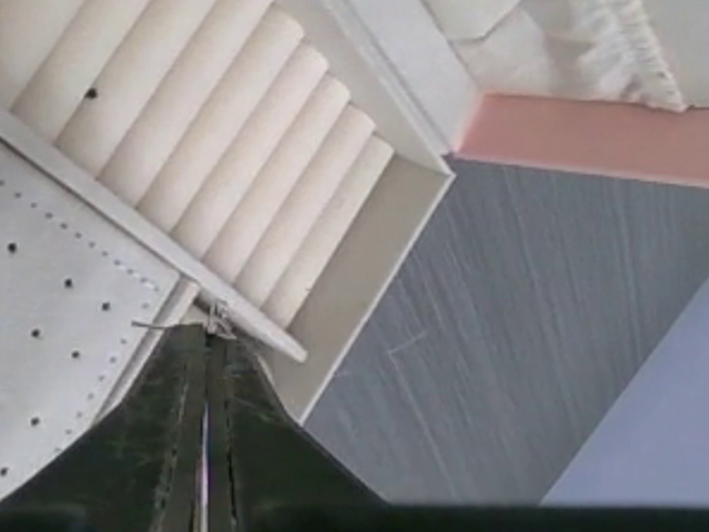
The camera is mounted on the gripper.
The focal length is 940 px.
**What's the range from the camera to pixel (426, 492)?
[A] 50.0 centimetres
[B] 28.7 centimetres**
[A]

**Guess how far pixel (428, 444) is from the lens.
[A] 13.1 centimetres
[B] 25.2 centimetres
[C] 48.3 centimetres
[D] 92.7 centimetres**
[C]

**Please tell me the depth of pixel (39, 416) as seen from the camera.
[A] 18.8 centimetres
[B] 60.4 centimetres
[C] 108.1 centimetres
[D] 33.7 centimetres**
[A]

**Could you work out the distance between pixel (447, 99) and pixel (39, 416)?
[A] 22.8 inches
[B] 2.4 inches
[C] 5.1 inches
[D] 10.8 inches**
[C]

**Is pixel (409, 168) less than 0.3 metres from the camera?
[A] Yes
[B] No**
[A]

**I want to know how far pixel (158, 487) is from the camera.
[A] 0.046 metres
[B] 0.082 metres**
[B]

